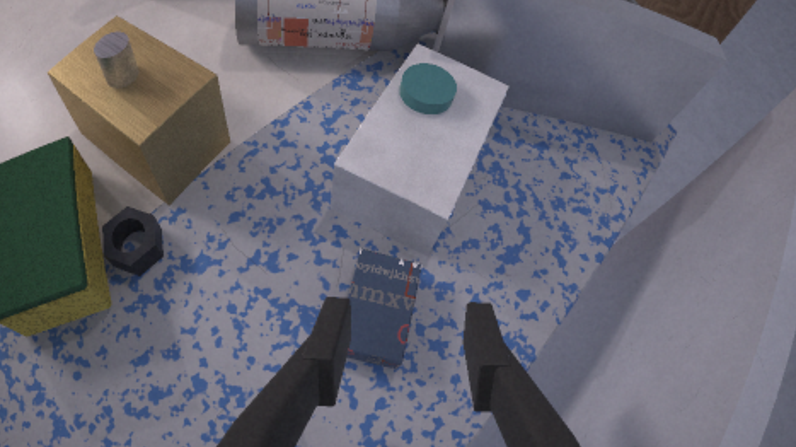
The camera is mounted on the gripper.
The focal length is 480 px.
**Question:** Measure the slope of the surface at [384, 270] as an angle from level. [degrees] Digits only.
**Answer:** 0

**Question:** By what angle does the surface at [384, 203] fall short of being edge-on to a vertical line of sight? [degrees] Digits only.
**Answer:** 0

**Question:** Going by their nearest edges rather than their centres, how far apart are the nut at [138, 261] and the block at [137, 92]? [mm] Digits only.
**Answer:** 15

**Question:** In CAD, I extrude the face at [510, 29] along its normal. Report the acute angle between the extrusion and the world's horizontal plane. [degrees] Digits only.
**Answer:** 0

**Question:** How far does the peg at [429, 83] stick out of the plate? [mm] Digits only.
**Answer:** 9

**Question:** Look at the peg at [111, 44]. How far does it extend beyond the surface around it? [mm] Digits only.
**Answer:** 24

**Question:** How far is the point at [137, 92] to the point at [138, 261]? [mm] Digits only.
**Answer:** 91

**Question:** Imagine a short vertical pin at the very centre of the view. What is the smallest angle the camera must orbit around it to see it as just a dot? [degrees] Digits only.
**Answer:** 28

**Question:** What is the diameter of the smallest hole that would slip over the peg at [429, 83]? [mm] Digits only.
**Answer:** 32

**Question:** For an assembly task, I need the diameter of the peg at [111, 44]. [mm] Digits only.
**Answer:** 20

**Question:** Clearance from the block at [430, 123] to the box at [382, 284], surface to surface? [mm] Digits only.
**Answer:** 14

